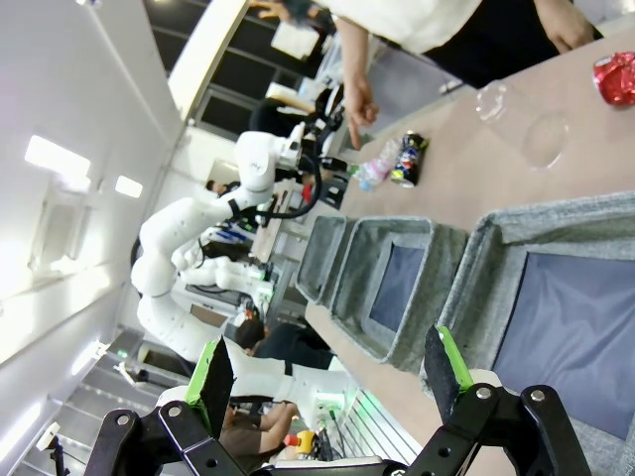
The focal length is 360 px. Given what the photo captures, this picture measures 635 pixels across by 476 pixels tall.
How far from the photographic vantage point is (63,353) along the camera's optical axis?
9.928ft

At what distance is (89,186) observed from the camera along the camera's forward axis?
2962 mm

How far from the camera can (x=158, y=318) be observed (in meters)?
0.83

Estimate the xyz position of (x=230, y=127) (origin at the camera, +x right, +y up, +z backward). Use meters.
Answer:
(-1.372, 1.932, -5.513)

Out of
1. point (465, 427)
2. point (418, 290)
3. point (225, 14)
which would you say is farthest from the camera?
point (225, 14)

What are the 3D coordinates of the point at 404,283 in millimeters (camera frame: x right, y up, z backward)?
(159, -64, -642)

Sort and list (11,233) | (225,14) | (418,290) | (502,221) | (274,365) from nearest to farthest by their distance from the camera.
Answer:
(502,221)
(418,290)
(274,365)
(11,233)
(225,14)

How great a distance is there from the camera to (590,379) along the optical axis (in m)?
0.25

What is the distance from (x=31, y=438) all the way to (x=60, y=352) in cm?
98.9

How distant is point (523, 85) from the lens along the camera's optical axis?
0.47 meters

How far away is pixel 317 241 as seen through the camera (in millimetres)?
1082

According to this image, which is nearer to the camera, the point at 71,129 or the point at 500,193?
the point at 500,193

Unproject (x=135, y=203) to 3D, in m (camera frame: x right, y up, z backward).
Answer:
(-2.446, 0.594, -4.483)

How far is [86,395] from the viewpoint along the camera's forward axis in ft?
10.49

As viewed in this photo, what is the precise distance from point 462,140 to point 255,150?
0.56m

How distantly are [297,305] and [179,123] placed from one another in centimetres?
410.0

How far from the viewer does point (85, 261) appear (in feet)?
10.80

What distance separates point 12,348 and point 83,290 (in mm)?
1460

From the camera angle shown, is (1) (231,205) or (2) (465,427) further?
(1) (231,205)

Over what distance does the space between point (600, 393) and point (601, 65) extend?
1.066 ft

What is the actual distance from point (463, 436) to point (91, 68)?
3130mm

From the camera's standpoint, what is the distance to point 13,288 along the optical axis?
194.9 centimetres

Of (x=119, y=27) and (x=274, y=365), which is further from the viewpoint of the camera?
(x=119, y=27)
